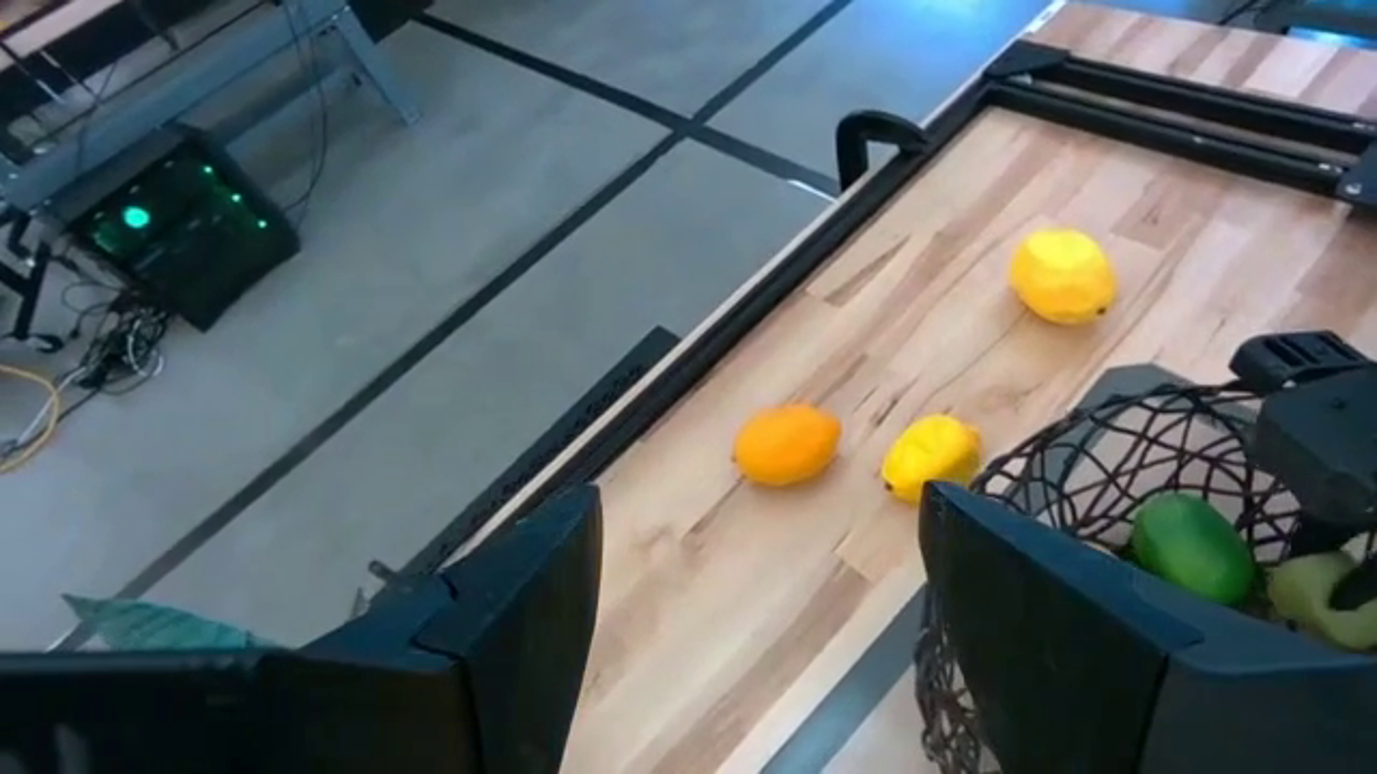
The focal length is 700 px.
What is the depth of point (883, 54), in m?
2.317
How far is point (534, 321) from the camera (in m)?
1.987
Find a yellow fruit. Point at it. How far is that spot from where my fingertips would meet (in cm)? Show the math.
Where the fingertips would meet: at (760, 516), depth ≈ 11.0 cm
Yellow fruit: at (1059, 271), depth ≈ 50.8 cm
Ahead = object depth - fingertip depth = 50.8 - 11.0 = 39.8 cm
Right of the fingertips ≈ 25.7 cm
Down from the fingertips ≈ -10.9 cm
Total distance = √(ahead² + right² + down²) = √(39.8² + 25.7² + (-10.9)²) = 48.6 cm
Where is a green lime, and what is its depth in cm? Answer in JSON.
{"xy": [1193, 551], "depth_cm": 37.8}
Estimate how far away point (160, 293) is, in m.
2.344
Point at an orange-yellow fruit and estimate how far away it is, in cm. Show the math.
Pixel: (790, 433)
Edge pixels: (734, 445), (838, 445)
Size in pixels = 838 - 734 = 104 px
True size ≈ 7.4 cm
Depth = focal length · true size / size in pixels = 700 · 7.4 / 104 = 49.8 cm
